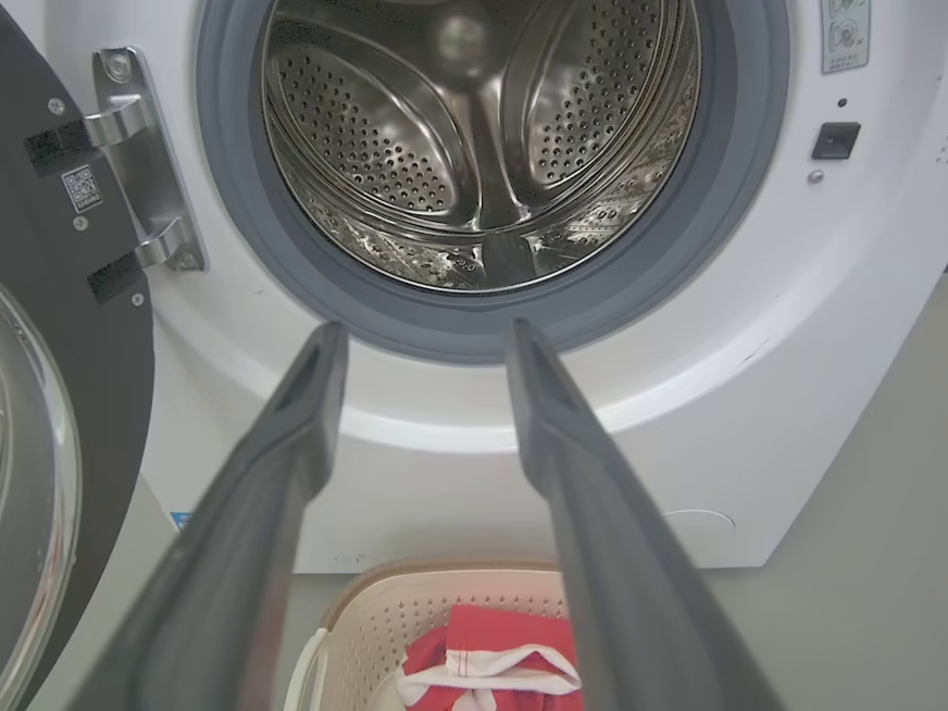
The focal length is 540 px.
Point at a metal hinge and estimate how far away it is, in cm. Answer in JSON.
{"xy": [123, 127], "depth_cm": 29.0}
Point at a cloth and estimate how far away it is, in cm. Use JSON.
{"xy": [490, 663], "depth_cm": 40.2}
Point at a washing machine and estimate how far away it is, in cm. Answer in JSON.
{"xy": [636, 136], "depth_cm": 67.8}
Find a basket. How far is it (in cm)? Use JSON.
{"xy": [394, 603], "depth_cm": 46.4}
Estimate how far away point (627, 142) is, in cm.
68.6
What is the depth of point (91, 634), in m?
0.545
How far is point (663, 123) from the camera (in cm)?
64.3
